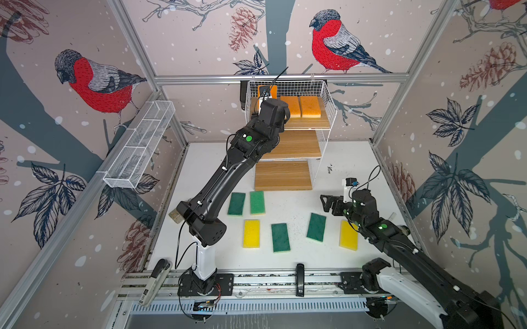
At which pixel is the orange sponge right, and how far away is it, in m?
(310, 107), 0.745 m
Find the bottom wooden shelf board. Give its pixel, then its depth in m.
(269, 176), 1.059 m
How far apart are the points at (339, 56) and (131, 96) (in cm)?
91.4
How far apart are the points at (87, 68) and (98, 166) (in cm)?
31.3
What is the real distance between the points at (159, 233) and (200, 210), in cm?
57.5
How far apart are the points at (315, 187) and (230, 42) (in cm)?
77.8
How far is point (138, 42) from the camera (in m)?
0.816
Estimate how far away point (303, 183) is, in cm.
103.2
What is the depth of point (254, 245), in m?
0.844
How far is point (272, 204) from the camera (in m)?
0.962
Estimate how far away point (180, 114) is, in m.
1.116
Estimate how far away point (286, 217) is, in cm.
92.2
